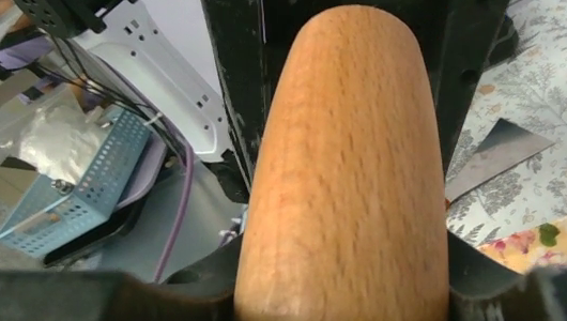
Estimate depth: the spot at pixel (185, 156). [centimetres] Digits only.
93.9
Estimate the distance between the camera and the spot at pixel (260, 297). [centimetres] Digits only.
6.8
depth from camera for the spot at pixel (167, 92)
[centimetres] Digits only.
50.9
